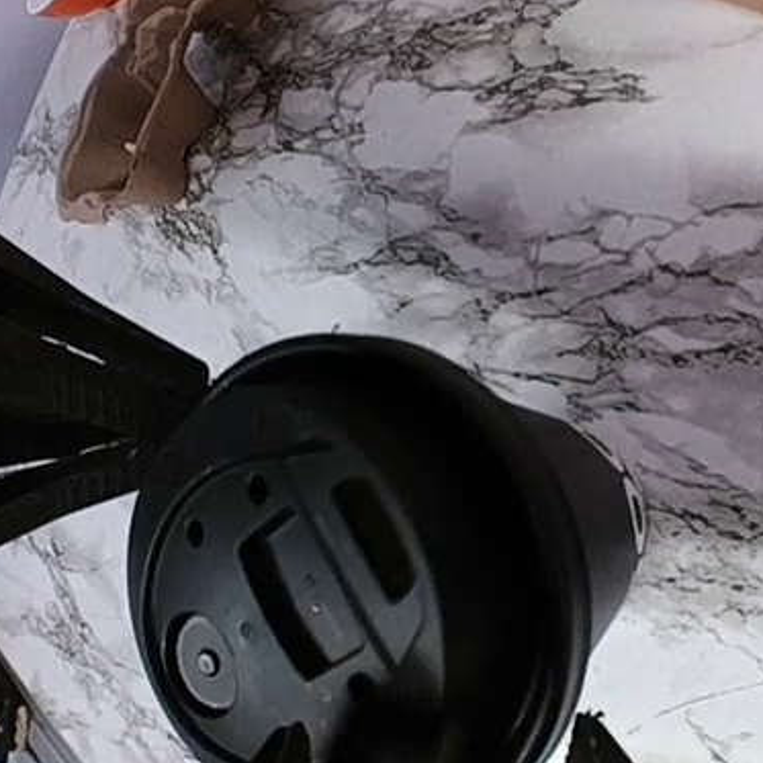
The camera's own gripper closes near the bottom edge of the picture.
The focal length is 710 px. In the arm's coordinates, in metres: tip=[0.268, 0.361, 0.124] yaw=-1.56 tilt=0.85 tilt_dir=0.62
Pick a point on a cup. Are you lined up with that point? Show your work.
Cup: at (385, 555)
Spot straight below the gripper: (436, 759)
Error right in the image ≈ -0.002 m
Error up in the image ≈ 0.030 m
Image right, in the arm's axes = (cos(yaw), sin(yaw)) = (cos(-1.56), sin(-1.56)) = (0.011, -1.000)
Image up, in the arm's axes = (-sin(yaw), cos(yaw)) = (1.000, 0.011)
Move = error right * image right + error up * image up = -0.002 * (0.011, -1.000) + 0.030 * (1.000, 0.011) = (0.030, 0.002) m
Target = tip + move = (0.268, 0.361) + (0.030, 0.002) = (0.298, 0.363) m
Length of the move = sqrt(0.030^2 + 0.002^2) = 0.030 m
Lined up (within 0.02 m)? 0.030 >= 0.02, so no
